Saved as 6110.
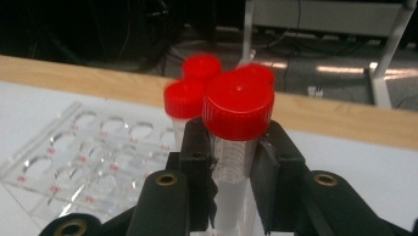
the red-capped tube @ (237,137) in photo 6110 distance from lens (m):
0.08
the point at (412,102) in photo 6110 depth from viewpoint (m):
1.32
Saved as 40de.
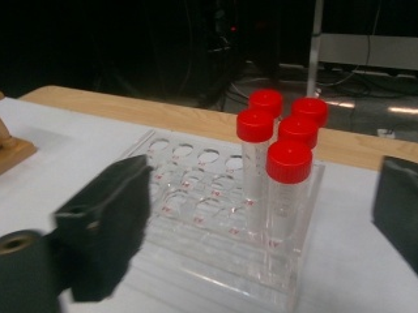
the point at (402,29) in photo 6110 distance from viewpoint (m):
1.28
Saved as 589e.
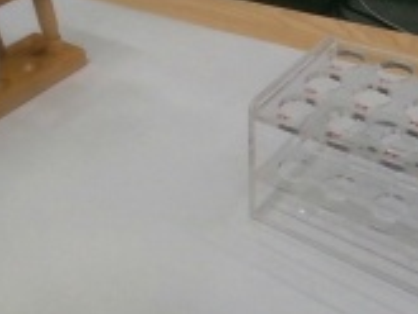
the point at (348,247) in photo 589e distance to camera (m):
0.28
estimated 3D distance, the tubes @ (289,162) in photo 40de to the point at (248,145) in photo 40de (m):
0.04
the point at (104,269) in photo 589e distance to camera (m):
0.28
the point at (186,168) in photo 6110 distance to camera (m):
0.08
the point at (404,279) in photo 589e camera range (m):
0.27
